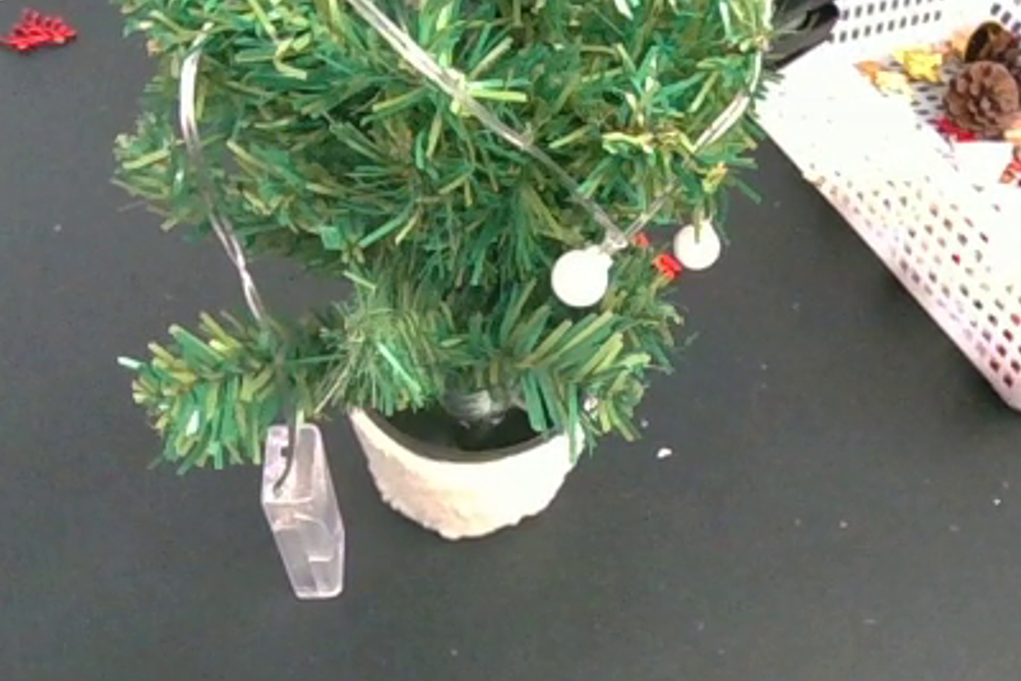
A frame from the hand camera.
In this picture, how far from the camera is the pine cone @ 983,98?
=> Roughly 60.6 centimetres from the viewpoint.
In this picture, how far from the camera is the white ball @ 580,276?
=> Roughly 27.3 centimetres from the viewpoint.
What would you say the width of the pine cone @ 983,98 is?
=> That'd be about 4.2 centimetres.
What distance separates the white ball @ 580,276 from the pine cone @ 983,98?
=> About 43.7 centimetres apart.
